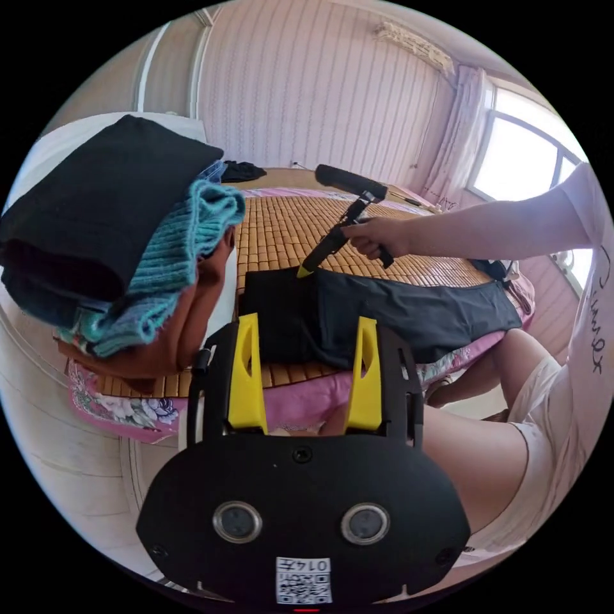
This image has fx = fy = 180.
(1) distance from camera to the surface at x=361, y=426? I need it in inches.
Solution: It's roughly 2.3 inches from the lens.
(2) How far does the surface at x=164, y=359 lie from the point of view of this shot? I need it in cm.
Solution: That's 12.2 centimetres.
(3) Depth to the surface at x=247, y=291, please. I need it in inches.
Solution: The camera is 13.3 inches from the surface at x=247, y=291.
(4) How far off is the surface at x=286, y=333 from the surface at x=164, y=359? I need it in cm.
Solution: The distance is about 19.8 centimetres.
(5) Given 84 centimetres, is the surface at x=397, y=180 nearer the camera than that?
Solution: nope
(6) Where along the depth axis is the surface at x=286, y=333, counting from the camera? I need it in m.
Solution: Its depth is about 0.300 metres.
